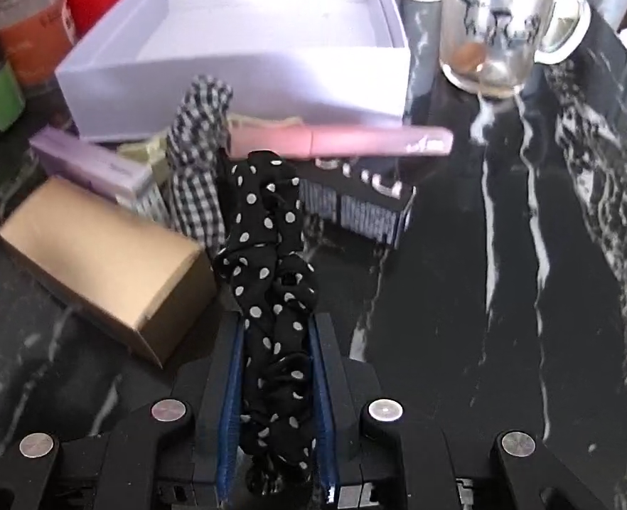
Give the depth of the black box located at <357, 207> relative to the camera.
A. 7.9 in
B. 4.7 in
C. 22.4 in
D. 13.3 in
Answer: A.
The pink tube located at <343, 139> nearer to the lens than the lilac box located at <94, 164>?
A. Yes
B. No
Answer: B.
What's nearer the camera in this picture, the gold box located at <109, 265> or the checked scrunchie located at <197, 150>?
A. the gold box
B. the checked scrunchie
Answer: A.
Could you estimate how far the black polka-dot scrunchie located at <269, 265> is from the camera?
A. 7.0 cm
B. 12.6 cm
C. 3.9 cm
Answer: B.
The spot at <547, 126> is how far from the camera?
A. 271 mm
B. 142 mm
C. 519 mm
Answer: A.
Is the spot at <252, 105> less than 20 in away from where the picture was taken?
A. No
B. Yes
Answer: B.
